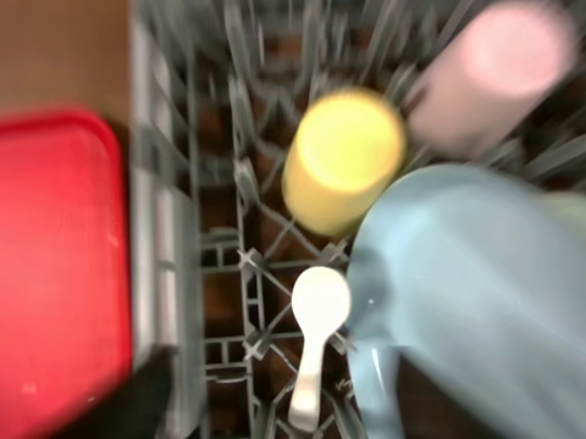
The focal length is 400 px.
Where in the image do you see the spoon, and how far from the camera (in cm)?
(313, 329), 23.2 cm

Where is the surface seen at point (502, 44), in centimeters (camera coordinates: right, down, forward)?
(11.2, -9.4, 21.4)

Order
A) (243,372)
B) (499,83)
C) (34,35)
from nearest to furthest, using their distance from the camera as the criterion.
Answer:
(499,83), (243,372), (34,35)

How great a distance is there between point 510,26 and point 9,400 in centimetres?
42.5

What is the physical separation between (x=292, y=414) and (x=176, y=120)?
218mm

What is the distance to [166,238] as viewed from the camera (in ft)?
0.806

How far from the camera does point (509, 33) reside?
0.215 meters

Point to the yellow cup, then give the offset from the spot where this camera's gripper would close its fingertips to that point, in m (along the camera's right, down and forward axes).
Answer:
[343, 154], offset (0.030, -0.069, 0.115)

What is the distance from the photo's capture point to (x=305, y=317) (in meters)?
0.231

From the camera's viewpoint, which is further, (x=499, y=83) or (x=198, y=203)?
(x=198, y=203)

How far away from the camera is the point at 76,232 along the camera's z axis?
12.67 inches

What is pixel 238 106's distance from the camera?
0.295m

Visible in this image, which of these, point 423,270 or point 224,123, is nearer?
point 423,270

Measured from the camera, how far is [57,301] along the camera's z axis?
1.021 feet

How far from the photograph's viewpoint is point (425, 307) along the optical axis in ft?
0.749

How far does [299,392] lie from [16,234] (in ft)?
0.869

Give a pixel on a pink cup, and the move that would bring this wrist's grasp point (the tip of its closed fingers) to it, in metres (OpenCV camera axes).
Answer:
(492,67), offset (0.110, -0.115, 0.118)

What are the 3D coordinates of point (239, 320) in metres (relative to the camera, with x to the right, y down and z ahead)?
(-0.041, 0.077, 0.303)

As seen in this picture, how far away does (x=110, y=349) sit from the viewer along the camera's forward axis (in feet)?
0.996

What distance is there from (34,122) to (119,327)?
0.625 feet
